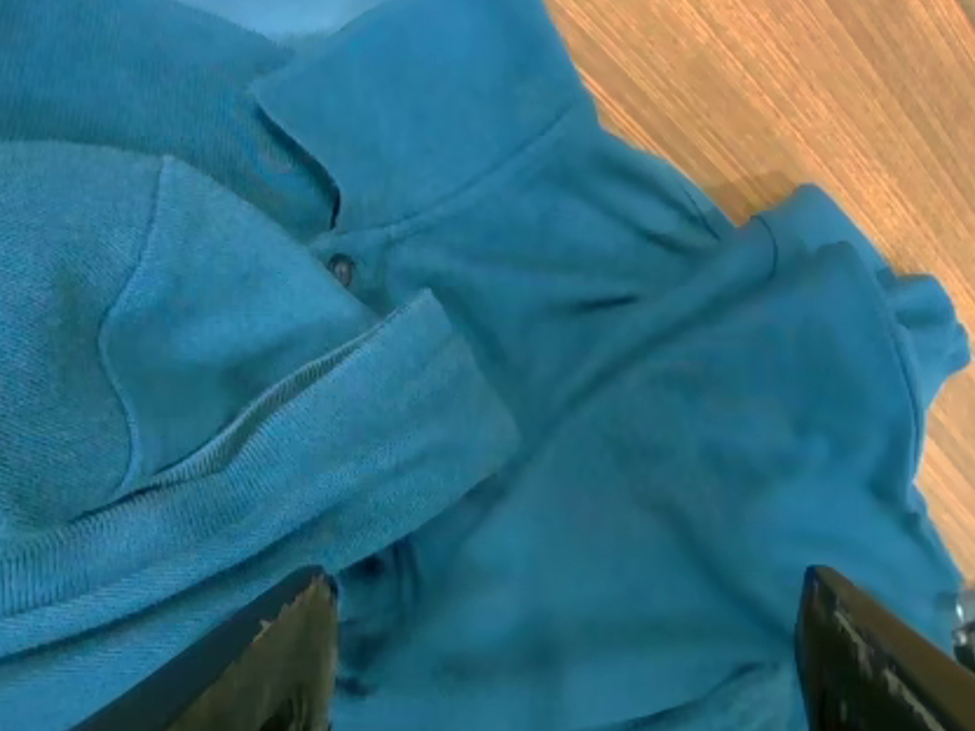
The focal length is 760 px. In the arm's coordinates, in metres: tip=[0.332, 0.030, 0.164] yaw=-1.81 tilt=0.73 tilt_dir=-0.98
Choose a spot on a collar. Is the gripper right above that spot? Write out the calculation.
Collar: pixel (411, 108)
Where the gripper would land: (310, 477)
Error right in the image ≈ 0.040 m
Error up in the image ≈ 0.126 m
Image right, in the arm's axes = (cos(yaw), sin(yaw)) = (cos(-1.81), sin(-1.81)) = (-0.237, -0.972)
Image up, in the arm's axes = (-sin(yaw), cos(yaw)) = (0.972, -0.237)
Move = error right · image right + error up · image up = 0.040 · (-0.237, -0.972) + 0.126 · (0.972, -0.237) = (0.113, -0.069) m
Goal = tip + move = (0.332, 0.030) + (0.113, -0.069) = (0.445, -0.039) m
Length of the move = √(0.113² + (-0.069)²) = 0.132 m
Lined up (within 0.02 m)? 0.132 ≥ 0.02, so no
